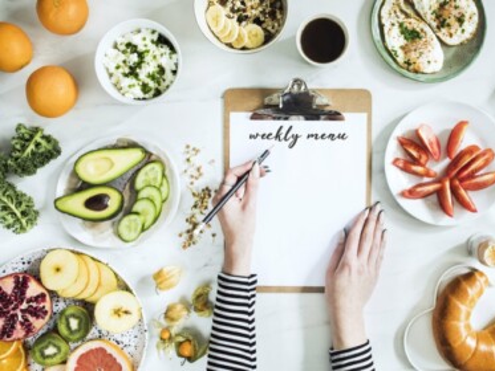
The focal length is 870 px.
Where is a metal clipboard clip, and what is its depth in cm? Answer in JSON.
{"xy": [296, 105], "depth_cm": 129.0}
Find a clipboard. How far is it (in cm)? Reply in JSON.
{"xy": [293, 113], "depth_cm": 128.8}
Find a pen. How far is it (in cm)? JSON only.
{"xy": [230, 194], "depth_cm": 127.5}
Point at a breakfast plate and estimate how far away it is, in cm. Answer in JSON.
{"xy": [443, 129], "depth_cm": 130.9}
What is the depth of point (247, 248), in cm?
129.6
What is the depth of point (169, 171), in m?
1.300
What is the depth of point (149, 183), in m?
1.290
